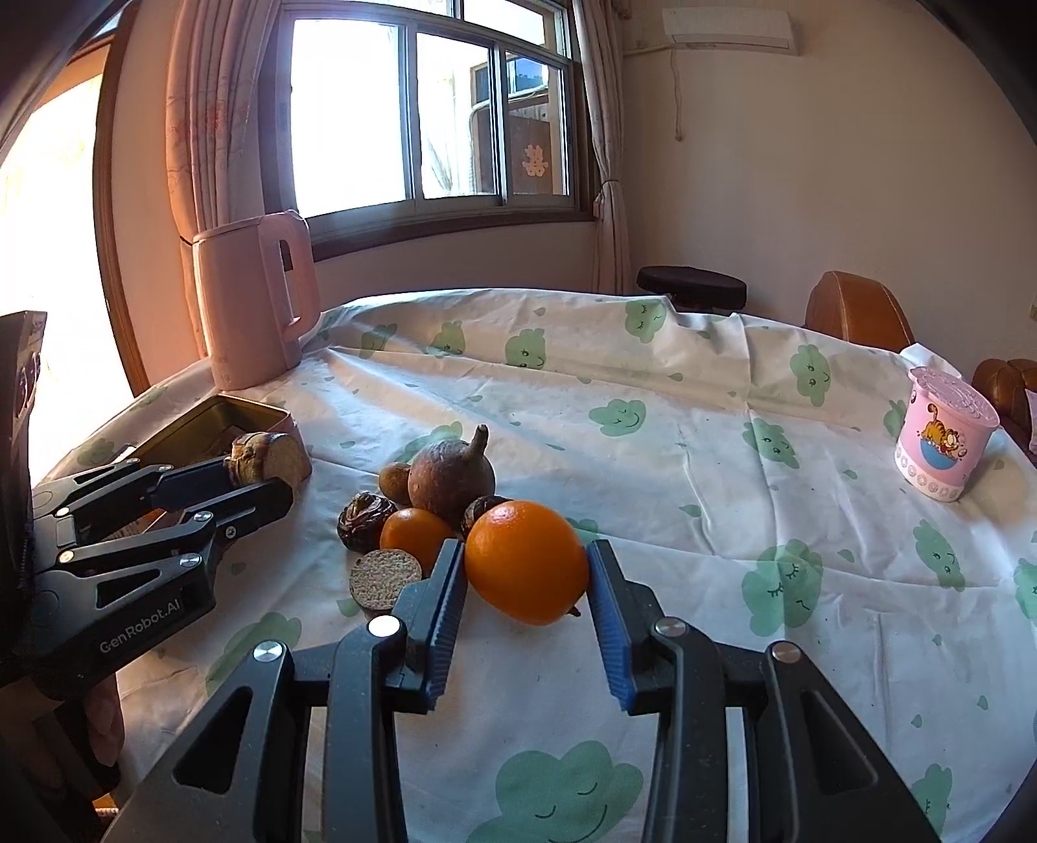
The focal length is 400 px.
Is the 2 in opening of the gripper too small for the large orange at [524, 554]? Answer yes or no.
Answer:
No.
To move the small greenish-brown fruit at [394, 475] onto the spot where the large orange at [524, 554] is, which way and how far in camera left/right, up/down and forward/back?
Answer:
Right 3.0 in, down 0.5 in, back 4.8 in.
